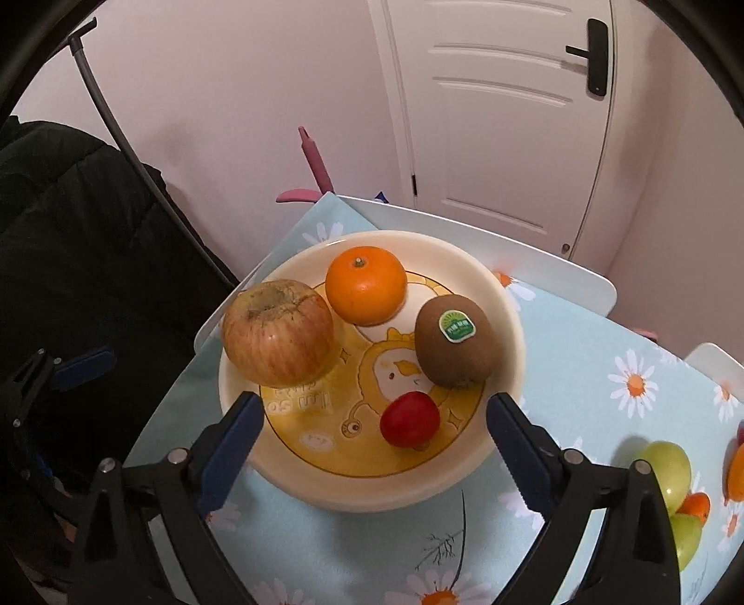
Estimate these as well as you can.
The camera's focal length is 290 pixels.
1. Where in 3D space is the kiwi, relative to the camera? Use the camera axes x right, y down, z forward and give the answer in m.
(0.045, 0.013, 0.150)
